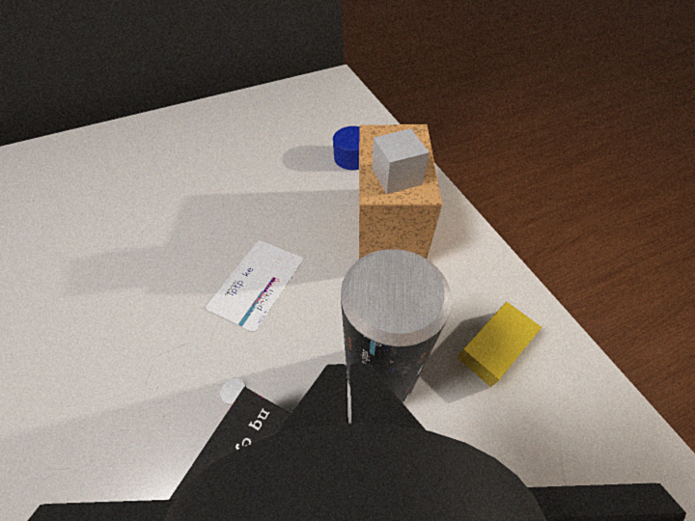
the box at (399, 208) depth: 269 millimetres.
farther from lens, the coin at (231, 390) or the cylinder at (347, 148): The cylinder.
measured depth of the block at (399, 160): 247 millimetres.
the can at (393, 315) observed depth: 155 millimetres.
the cylinder at (347, 148) ↔ the coin at (231, 390) distance: 273 millimetres.
